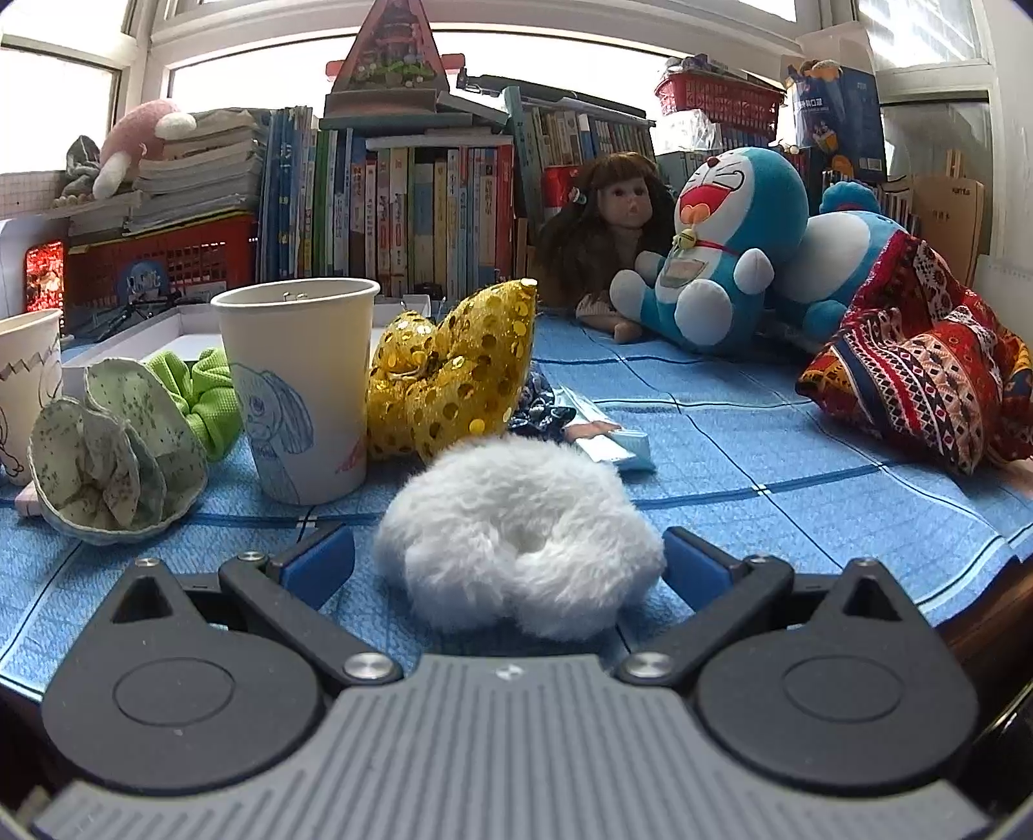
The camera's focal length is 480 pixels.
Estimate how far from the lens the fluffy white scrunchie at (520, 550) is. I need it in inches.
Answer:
It's 5.4 inches away.
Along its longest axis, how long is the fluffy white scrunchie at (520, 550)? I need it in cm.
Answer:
Estimated 8.9 centimetres.
